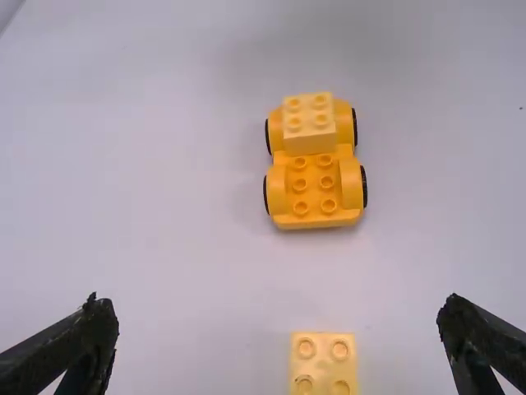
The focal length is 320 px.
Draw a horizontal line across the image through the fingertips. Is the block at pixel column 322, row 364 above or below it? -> In the image, the block at pixel column 322, row 364 is below the fingertips.
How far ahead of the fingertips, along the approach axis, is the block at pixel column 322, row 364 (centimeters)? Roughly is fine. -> That'd be 3 centimeters.
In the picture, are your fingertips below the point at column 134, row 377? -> No.
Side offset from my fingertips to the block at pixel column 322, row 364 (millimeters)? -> About 24 millimeters right.
